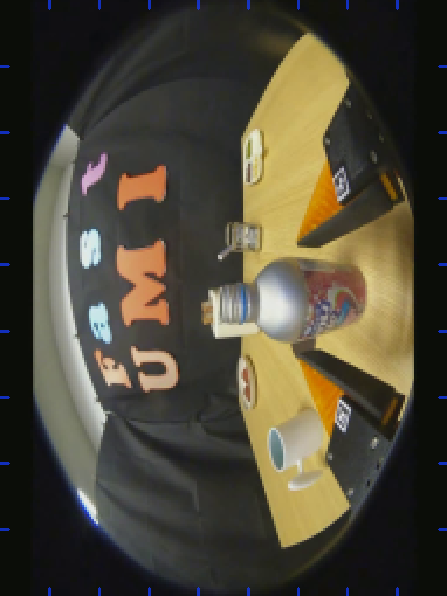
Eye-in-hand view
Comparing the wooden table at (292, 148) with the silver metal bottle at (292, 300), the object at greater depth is the wooden table.
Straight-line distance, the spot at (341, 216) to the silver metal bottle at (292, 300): 7.5cm.
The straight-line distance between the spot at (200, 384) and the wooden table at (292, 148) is 106.8cm.
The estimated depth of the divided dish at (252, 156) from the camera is 49.9cm.
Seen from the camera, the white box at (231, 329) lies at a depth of 56.8cm.
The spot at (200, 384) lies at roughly 99.9cm from the camera.
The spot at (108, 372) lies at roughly 89.8cm from the camera.
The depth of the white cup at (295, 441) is 22.9cm.
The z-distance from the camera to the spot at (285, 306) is 14.3cm.
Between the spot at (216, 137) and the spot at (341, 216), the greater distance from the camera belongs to the spot at (216, 137).
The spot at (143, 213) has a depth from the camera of 73.3cm.
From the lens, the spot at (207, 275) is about 85.7cm away.
